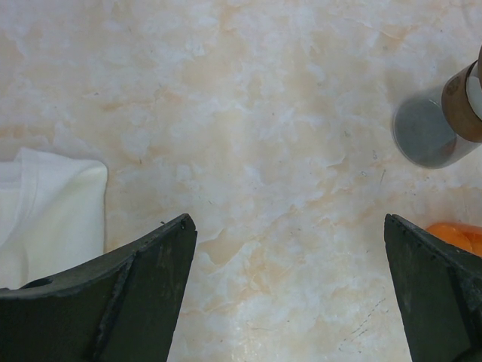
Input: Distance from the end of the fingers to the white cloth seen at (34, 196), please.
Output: 19.3 centimeters.
